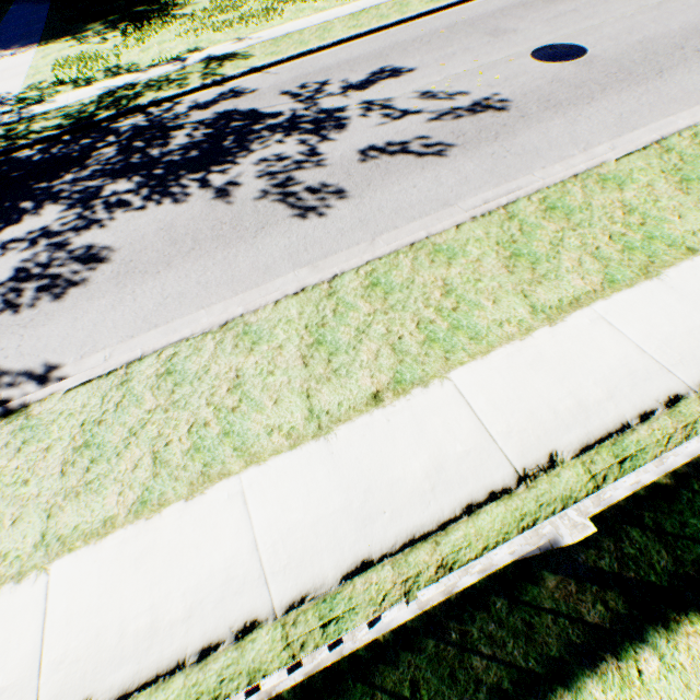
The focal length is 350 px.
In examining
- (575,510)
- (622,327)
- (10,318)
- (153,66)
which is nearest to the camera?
(575,510)

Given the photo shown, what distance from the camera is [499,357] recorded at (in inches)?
141

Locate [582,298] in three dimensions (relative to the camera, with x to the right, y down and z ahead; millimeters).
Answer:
(2552, -571, 3844)

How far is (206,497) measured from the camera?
3.21 metres

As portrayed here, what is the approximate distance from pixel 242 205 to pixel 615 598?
266 inches

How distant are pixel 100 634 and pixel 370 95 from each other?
32.0 ft

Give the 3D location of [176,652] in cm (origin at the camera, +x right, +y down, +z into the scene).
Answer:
(-128, 224, 259)

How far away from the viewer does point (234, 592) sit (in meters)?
2.75

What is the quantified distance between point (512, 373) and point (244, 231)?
4.51 meters

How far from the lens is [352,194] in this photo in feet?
19.0

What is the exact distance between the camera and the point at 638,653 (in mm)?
2312

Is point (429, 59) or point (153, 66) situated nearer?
point (429, 59)

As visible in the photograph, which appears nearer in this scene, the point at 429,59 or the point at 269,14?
the point at 429,59

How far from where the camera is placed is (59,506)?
132 inches

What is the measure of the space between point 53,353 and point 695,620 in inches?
274

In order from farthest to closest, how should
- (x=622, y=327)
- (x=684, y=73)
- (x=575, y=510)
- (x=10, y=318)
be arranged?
1. (x=684, y=73)
2. (x=10, y=318)
3. (x=622, y=327)
4. (x=575, y=510)

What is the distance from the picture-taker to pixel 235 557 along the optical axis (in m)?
2.89

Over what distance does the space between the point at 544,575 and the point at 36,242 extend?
886 centimetres

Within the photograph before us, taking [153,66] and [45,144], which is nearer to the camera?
[45,144]

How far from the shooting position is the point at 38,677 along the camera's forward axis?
8.61 feet

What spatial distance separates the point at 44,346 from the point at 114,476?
266cm

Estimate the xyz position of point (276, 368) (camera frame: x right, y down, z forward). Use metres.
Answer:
(-0.82, 0.20, 3.90)

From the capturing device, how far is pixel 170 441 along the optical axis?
358cm
